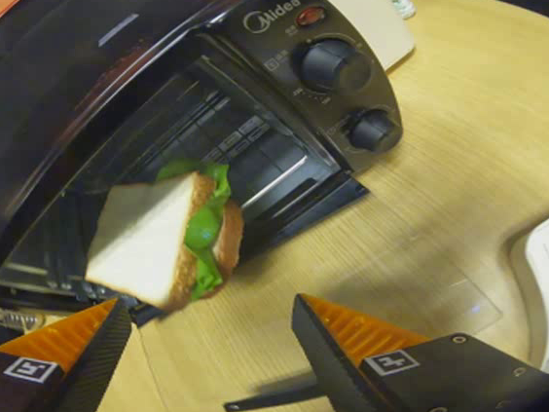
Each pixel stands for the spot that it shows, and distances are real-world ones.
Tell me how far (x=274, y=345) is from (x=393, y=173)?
0.617 feet

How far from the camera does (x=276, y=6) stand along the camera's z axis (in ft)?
0.356

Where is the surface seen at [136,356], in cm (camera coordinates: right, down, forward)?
(-15.7, 21.7, 32.4)

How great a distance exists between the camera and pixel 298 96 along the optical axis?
151mm

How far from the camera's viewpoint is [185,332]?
0.299 metres

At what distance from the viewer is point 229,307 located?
28.6 centimetres

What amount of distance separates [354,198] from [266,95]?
0.408 feet

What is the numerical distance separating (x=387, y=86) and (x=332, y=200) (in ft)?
0.351

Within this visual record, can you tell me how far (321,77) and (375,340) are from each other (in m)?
0.130

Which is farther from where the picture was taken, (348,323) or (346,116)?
(346,116)

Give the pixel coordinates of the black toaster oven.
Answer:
[258,113]

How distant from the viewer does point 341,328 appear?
0.115 meters

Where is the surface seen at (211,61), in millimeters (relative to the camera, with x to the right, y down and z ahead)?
(-25, -72, 123)

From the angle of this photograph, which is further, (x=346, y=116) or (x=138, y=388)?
(x=138, y=388)

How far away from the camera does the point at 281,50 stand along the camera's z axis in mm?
126

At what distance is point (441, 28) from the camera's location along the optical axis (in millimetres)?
263

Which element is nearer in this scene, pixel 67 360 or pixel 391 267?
pixel 67 360

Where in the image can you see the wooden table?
(501, 123)

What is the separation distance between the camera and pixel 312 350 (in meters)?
0.118
